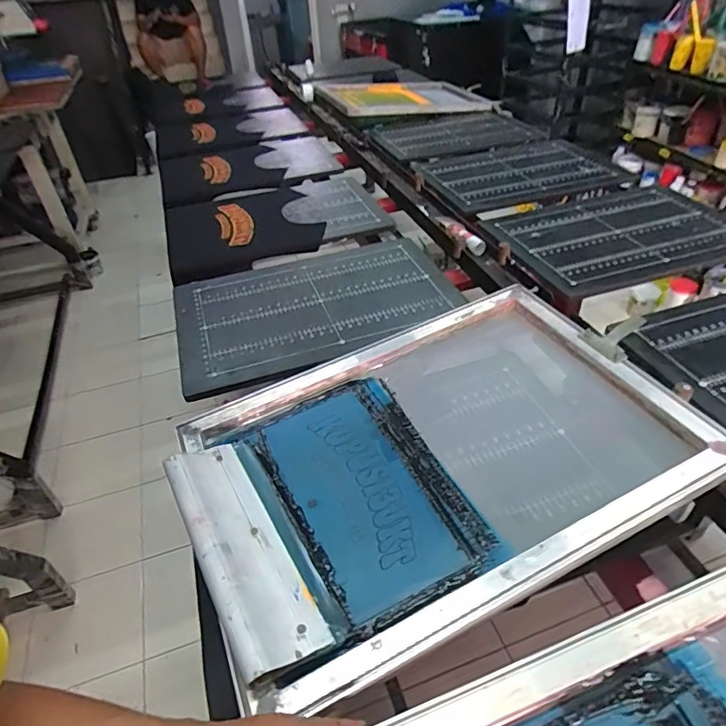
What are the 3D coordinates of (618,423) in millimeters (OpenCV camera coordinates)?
(367, 87, 727)

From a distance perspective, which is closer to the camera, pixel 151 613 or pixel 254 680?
pixel 254 680

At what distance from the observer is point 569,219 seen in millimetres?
1275

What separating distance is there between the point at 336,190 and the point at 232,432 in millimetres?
986

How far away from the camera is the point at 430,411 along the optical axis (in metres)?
0.820

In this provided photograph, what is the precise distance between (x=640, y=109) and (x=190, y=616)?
2.568 metres

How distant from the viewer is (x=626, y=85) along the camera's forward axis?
2179 millimetres

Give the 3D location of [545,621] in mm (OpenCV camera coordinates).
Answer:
(206, 292, 573)

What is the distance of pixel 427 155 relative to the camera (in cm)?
168.8

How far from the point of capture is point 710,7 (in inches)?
74.14

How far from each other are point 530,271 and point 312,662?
2.940 ft

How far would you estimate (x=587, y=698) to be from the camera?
1.603 ft

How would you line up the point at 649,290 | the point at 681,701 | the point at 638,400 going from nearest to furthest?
the point at 681,701 → the point at 638,400 → the point at 649,290

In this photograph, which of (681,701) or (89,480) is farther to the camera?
(89,480)

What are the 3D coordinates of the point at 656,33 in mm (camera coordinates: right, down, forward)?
(1139, -1276, 1964)

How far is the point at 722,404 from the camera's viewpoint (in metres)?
0.796

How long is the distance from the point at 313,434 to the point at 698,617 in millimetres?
516

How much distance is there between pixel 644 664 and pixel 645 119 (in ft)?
7.713

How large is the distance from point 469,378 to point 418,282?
0.333 meters

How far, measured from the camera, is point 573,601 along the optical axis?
59.3cm

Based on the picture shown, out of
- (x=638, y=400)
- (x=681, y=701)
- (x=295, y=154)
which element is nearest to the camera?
(x=681, y=701)

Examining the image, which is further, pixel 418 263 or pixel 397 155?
pixel 397 155

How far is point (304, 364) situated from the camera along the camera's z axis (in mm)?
941
